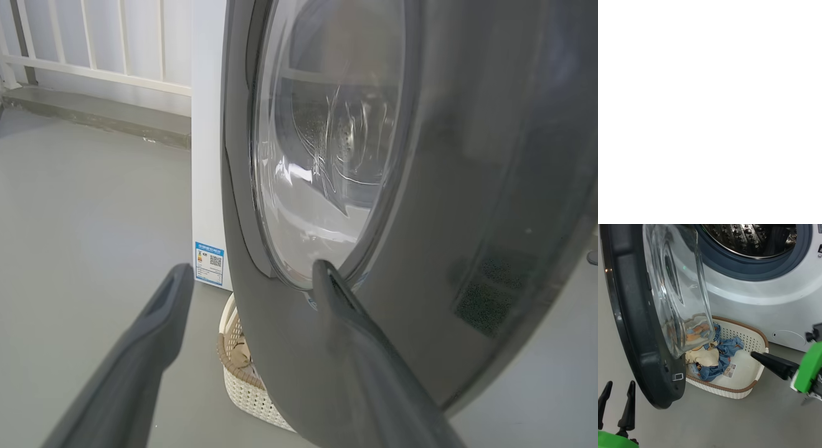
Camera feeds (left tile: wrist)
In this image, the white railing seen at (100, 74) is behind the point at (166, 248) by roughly 43.4 cm.
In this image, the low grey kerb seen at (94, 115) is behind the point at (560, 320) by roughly 37.5 cm.
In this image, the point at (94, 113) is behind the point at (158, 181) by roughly 20.2 cm.
